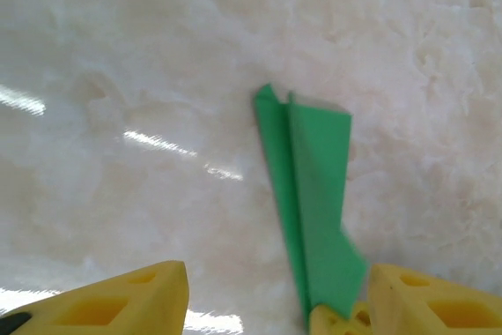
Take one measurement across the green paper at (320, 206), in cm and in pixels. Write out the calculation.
Real size ≈ 13.0 cm
Opposite edges: (301, 104), (341, 314)
Size in pixels = √((341 - 301)² + (314 - 104)²) = 214 px
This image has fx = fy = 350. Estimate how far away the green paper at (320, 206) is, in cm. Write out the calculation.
Distance = focal length · real size / size in pixels = 350 · 13.0 / 214 = 21.3 cm
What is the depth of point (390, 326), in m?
0.08
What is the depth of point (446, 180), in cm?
29.3
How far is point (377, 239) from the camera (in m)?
0.26
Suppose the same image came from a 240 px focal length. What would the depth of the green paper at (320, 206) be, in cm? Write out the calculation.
Distance = focal length · real size / size in pixels = 240 · 13.0 / 214 = 14.6 cm
